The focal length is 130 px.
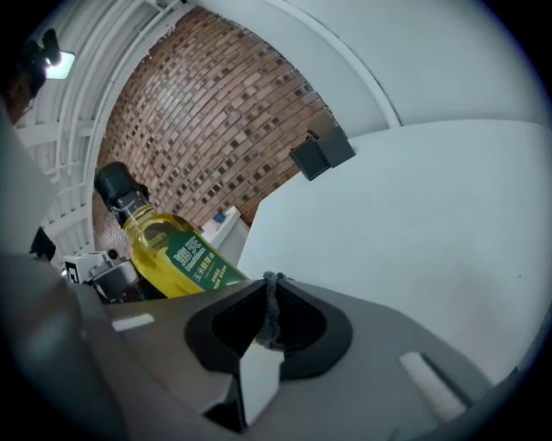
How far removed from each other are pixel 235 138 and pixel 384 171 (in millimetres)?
742

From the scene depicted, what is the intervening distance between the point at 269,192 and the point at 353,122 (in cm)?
59.0

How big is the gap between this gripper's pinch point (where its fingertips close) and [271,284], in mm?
8

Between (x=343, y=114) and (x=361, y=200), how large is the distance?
1.994ft

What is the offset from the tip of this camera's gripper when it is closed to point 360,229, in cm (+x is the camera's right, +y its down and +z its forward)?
(11.0, -3.7, 3.2)

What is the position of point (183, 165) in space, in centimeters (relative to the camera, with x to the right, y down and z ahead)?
(-61.2, -33.6, 73.8)

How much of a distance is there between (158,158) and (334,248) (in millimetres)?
1171

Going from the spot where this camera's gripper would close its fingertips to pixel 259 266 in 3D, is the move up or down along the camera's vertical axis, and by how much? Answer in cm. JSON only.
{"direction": "down", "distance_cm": 4.1}

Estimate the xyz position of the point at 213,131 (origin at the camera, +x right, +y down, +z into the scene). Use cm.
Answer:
(-36.1, -50.2, 65.2)

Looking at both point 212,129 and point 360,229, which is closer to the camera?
point 360,229

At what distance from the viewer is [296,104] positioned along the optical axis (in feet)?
1.90

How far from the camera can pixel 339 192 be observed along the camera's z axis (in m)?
0.23

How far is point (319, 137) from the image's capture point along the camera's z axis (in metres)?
0.36

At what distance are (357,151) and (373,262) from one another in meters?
0.38

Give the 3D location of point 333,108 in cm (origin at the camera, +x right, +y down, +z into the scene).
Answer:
(30.9, -56.1, 53.3)

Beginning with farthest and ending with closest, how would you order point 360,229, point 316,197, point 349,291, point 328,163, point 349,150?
point 328,163 > point 349,150 > point 316,197 > point 360,229 > point 349,291

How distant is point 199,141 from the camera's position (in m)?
0.68

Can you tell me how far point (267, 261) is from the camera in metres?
0.23

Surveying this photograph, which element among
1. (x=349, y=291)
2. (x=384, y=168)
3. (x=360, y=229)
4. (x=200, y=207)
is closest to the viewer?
(x=349, y=291)

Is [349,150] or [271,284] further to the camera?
[349,150]

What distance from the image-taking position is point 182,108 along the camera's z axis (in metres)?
0.58

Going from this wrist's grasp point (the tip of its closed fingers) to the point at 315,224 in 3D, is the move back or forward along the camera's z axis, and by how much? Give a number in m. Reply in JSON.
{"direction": "forward", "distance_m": 0.107}

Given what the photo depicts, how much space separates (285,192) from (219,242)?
0.36 m

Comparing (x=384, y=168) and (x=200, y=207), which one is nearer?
(x=384, y=168)

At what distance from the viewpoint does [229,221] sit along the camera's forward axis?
27.70 inches

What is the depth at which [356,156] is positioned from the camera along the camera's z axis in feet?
1.01

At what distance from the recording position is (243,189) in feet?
2.62
